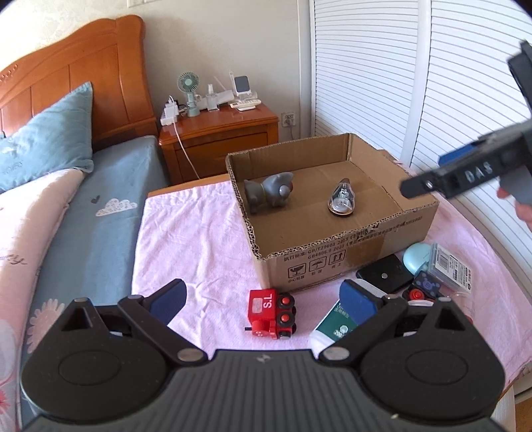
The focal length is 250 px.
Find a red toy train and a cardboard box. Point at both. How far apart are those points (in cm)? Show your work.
Red toy train: at (270, 311), depth ≈ 24.4 cm
Cardboard box: at (324, 240), depth ≈ 24.1 cm
Offset in the image plane ≈ 9.0 cm
Depth offset = 24.4 - 24.1 = 0.3 cm
Straight-line distance = √(offset in the image plane² + depth offset²) = √(9.0² + 0.3²) = 9.0 cm
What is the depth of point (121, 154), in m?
0.830
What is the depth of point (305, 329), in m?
0.253
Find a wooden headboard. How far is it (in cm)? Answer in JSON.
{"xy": [104, 53], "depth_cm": 71.2}
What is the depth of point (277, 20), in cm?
94.8
